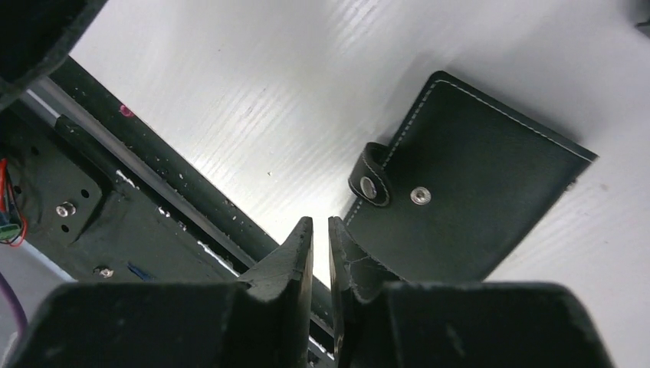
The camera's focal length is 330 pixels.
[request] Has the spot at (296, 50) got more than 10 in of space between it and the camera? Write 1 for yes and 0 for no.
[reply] 0
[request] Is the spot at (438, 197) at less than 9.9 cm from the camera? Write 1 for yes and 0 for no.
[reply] 0
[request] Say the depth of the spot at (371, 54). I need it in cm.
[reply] about 15.4 cm
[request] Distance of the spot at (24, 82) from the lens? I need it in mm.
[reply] about 66 mm
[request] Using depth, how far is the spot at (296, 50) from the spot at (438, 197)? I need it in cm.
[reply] about 9.9 cm
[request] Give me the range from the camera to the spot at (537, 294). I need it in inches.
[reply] about 1.3 in
